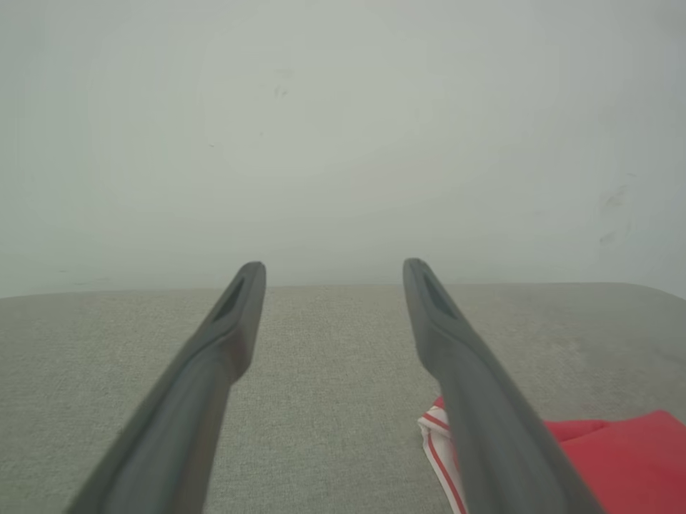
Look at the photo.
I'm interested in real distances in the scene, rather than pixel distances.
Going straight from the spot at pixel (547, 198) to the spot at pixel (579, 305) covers 0.314 metres.
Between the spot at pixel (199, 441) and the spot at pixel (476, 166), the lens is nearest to the spot at pixel (199, 441).
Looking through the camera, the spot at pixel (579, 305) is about 0.492 metres away.
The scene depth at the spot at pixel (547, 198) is 0.721 metres.
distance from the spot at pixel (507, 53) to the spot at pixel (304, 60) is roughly 0.351 metres
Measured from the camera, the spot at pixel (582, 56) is 0.605 metres away.
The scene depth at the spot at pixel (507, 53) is 0.583 metres.
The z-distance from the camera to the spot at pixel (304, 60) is 0.540 metres.
